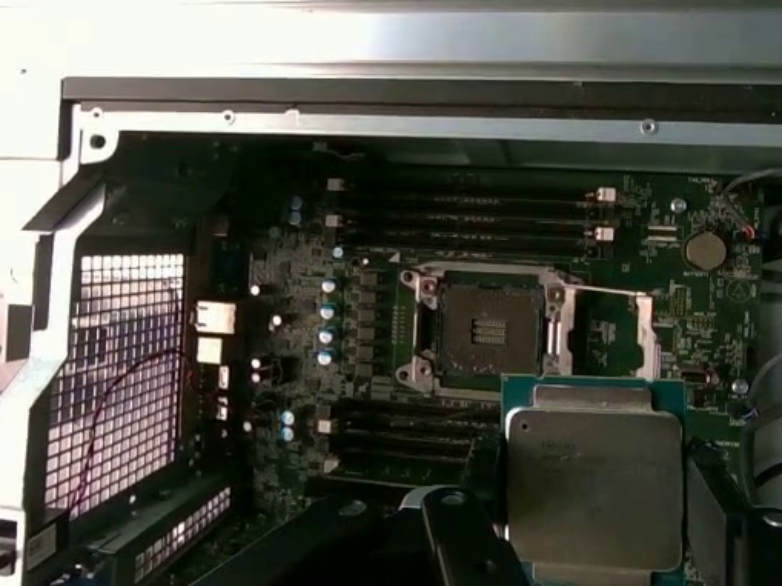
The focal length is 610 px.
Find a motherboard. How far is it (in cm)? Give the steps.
Position in the image: (409, 289)
Endpoints: (247, 351), (758, 309)
Apparent size = sqrt((758 - 247)**2 + (351 - 309)**2) = 513 px
Real size ~ 28.7 cm
Distance from the camera = focal length * real size / apparent size = 610 * 28.7 / 513 = 34.1 cm
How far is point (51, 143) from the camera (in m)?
0.216
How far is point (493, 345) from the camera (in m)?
0.337
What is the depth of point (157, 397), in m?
0.311
